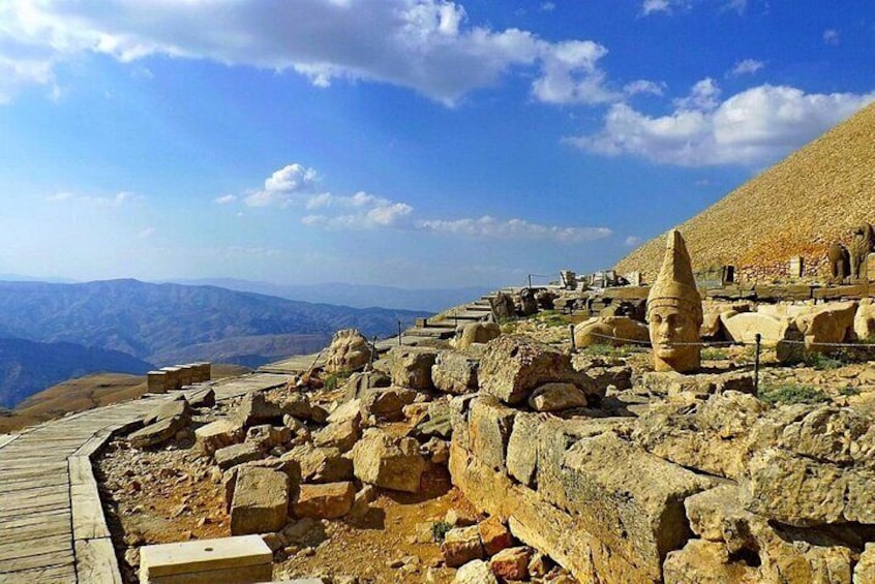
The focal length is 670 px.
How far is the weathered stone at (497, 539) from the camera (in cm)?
535.2
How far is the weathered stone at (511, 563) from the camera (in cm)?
491.4
